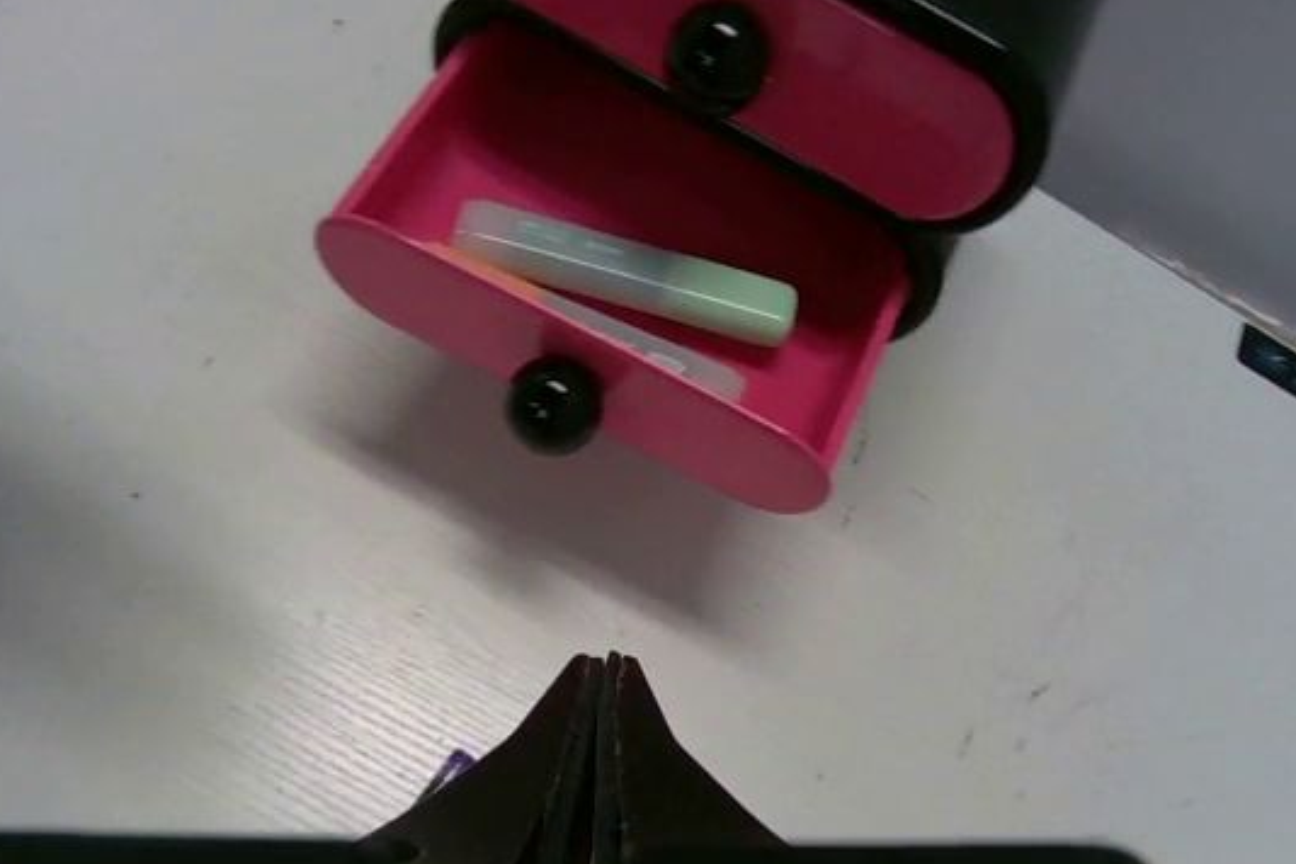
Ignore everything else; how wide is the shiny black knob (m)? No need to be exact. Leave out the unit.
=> 0.03
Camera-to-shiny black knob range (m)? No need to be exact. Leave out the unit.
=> 0.29
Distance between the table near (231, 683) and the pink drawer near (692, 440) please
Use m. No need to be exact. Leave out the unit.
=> 0.17
